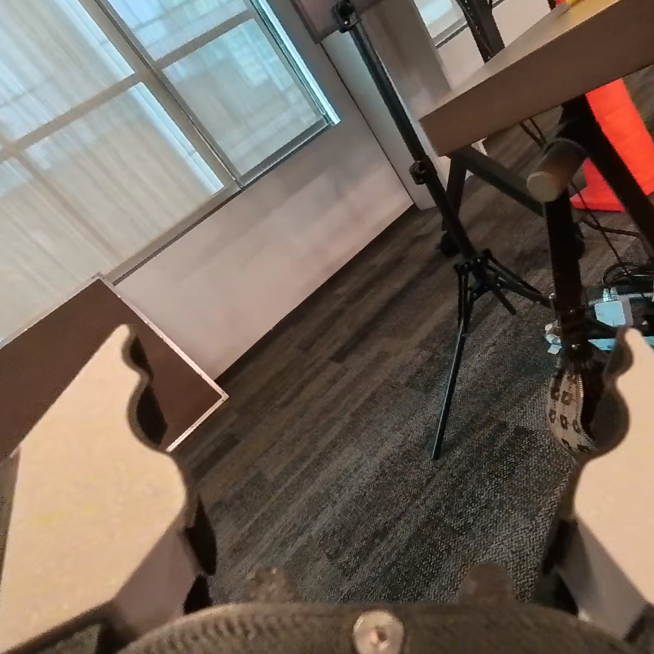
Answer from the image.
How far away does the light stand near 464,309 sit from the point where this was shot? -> Approx. 36.1 inches
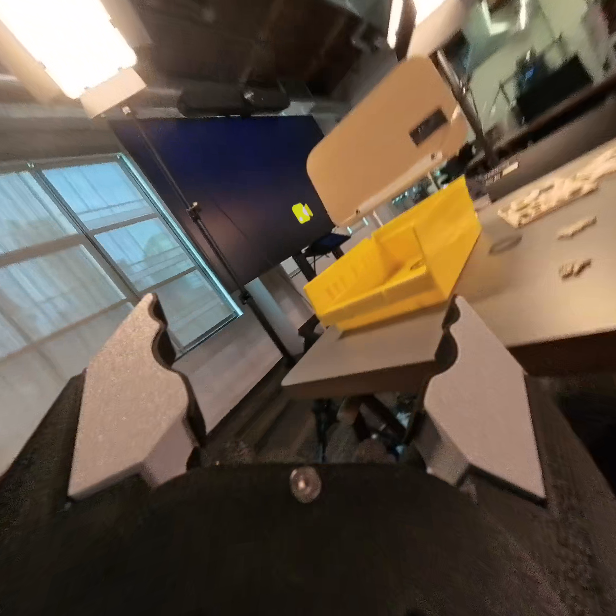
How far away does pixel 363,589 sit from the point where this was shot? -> Approx. 1.5 inches
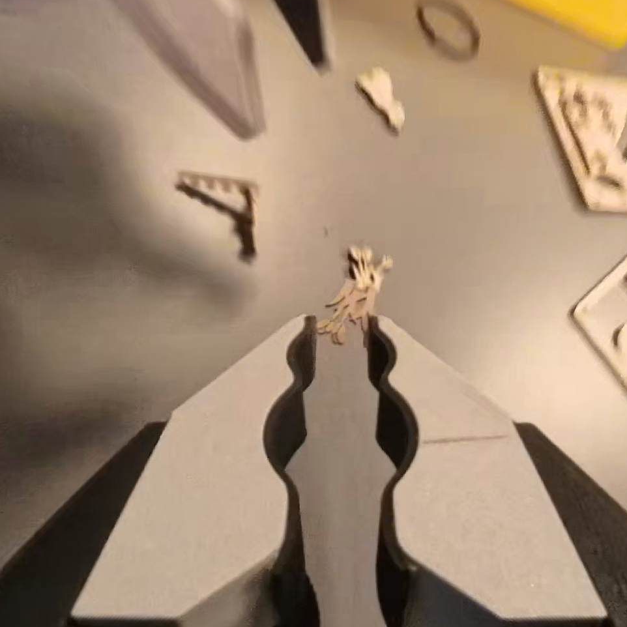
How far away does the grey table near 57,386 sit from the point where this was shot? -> Approx. 6.5 inches
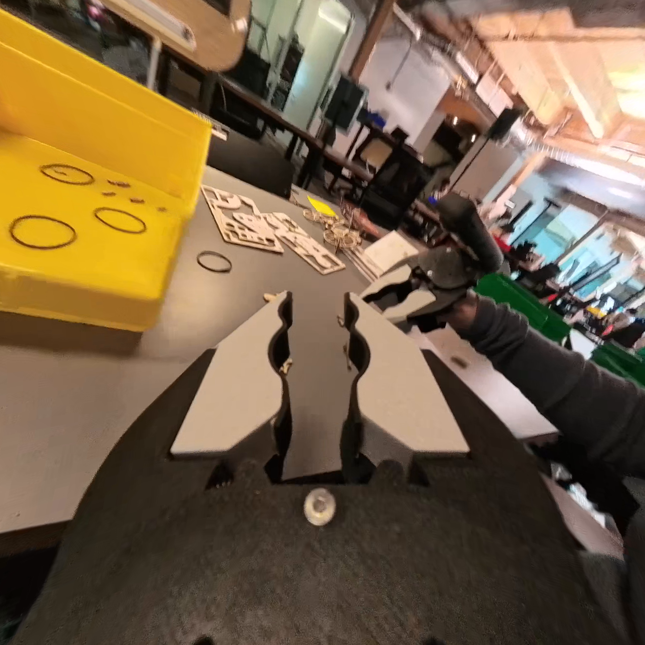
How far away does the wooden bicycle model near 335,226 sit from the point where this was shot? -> Approx. 23.1 inches
